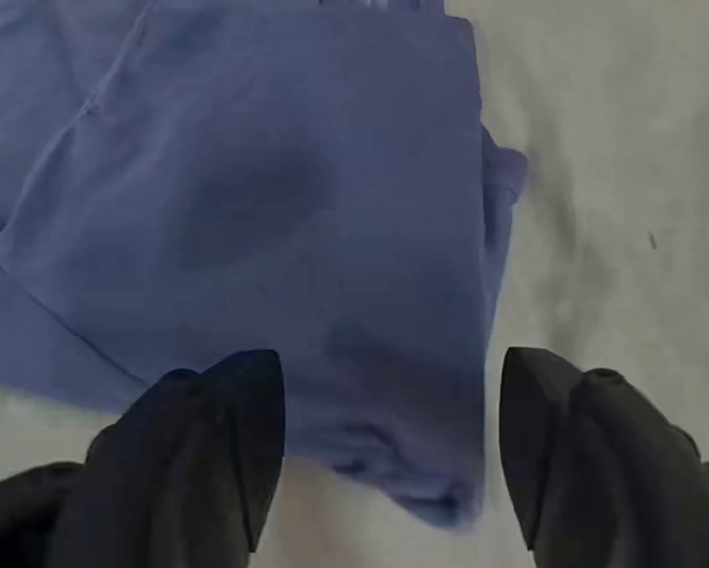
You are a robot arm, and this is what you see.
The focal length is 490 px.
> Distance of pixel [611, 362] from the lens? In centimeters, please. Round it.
16
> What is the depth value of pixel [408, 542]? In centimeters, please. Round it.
15
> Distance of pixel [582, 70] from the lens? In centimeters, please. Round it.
19
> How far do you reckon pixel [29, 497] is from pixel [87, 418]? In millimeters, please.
146
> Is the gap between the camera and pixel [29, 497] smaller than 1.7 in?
no
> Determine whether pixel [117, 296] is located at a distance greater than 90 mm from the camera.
yes
